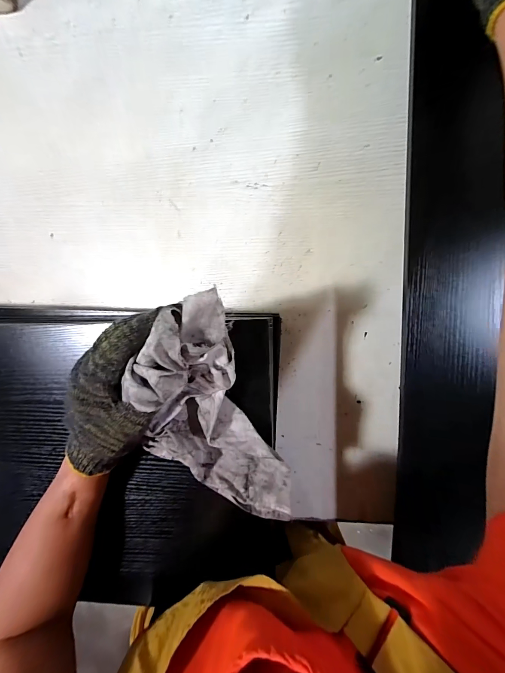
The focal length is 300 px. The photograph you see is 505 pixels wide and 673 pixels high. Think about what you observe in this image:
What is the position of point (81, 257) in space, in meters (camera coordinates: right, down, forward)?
(-0.261, -0.120, 0.460)

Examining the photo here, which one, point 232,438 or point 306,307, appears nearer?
point 232,438

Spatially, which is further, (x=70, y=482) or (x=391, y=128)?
(x=391, y=128)

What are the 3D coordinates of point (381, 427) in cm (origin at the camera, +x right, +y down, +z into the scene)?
(19.0, 13.4, 44.4)

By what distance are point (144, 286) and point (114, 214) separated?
4.51 inches

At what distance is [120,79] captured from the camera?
1.395 feet

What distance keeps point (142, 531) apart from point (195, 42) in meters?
0.611

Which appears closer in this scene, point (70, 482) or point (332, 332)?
point (70, 482)

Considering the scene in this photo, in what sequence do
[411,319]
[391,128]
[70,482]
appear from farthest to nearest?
[391,128] > [411,319] > [70,482]

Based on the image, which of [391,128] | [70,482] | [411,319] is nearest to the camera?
[70,482]

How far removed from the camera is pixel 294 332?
43.9 cm

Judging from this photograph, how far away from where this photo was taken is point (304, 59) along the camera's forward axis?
0.392 metres

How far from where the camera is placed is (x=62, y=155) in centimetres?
44.1

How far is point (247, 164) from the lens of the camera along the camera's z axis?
1.366 ft

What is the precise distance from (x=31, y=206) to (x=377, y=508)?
70.0 centimetres

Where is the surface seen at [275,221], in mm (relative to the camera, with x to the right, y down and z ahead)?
(32, -160, 421)

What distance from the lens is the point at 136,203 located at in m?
0.440

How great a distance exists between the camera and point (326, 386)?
1.452 feet

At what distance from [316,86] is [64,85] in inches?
14.14

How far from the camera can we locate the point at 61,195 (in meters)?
0.450

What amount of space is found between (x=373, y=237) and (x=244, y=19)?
0.331 m

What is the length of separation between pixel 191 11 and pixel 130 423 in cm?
52.6

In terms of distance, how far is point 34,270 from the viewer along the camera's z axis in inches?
18.40
